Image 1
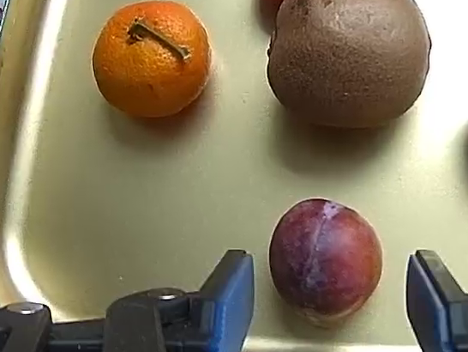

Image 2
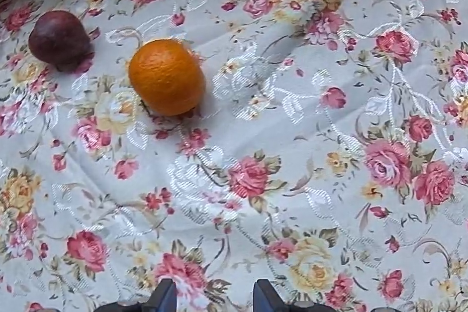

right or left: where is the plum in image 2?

left

